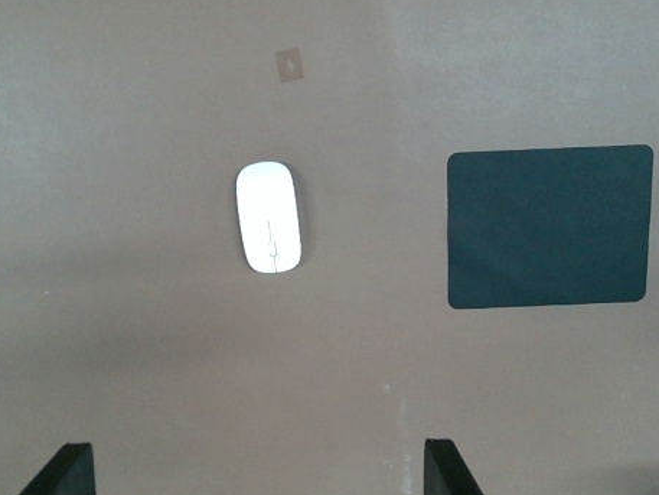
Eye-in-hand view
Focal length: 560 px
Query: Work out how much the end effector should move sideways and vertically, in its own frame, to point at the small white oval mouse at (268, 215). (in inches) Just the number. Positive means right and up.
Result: (-0.7, 2.0)
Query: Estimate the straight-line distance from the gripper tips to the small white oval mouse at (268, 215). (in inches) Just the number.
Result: 15.9
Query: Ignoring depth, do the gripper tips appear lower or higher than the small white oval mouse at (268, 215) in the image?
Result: lower
